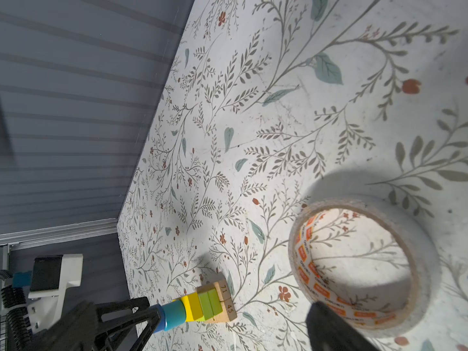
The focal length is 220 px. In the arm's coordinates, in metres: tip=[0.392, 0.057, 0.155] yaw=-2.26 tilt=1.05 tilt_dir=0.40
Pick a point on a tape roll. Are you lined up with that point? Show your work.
Tape roll: pixel (365, 259)
Going straight down, the gripper lands at: (351, 250)
Offset right in the image ≈ 0.009 m
Offset up in the image ≈ -0.004 m
Image right, in the arm's axes = (cos(yaw), sin(yaw)) = (cos(-2.26), sin(-2.26)) = (-0.636, -0.772)
Image up, in the arm's axes = (-sin(yaw), cos(yaw)) = (0.772, -0.636)
Move = offset right · image right + offset up · image up = 0.009 · (-0.636, -0.772) + (-0.004) · (0.772, -0.636) = (-0.009, -0.004) m
Target = tip + move = (0.392, 0.057) + (-0.009, -0.004) = (0.383, 0.053) m
Length of the move = √((-0.009)² + (-0.004)²) = 0.010 m
Lined up (within 0.02 m)? 0.010 < 0.02, so yes
